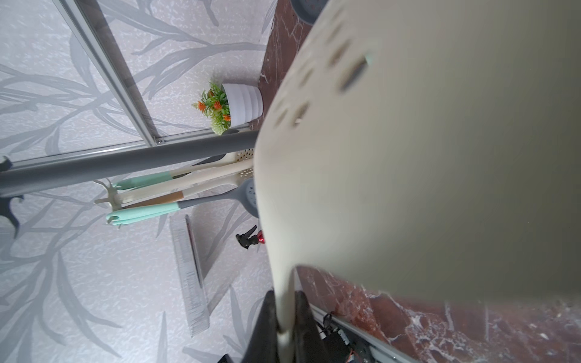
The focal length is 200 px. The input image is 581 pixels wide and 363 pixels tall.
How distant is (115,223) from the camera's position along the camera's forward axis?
37.2cm

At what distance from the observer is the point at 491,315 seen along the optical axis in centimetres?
22.6

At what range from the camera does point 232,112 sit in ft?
2.045

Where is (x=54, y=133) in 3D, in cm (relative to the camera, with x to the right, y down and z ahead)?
(-70.0, -14.0, 62.3)

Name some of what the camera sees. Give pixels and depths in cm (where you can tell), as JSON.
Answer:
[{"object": "skimmer", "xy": [409, 156]}, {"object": "flower pot", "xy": [244, 102], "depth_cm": 63.7}]

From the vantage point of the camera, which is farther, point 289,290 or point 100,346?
point 100,346

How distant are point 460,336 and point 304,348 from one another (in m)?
0.330

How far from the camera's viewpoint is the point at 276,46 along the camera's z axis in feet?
1.665

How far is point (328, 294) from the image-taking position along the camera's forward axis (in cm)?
58.3

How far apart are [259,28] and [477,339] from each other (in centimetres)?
69.7

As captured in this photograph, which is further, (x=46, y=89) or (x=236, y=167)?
(x=46, y=89)

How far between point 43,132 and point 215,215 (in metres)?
0.556

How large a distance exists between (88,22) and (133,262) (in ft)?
2.134

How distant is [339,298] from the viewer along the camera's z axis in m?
0.532

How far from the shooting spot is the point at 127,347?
649mm

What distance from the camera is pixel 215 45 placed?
0.543 meters

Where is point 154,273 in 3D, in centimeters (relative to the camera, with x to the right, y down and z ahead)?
(-45.7, 29.8, 72.0)

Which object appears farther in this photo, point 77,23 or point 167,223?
point 167,223
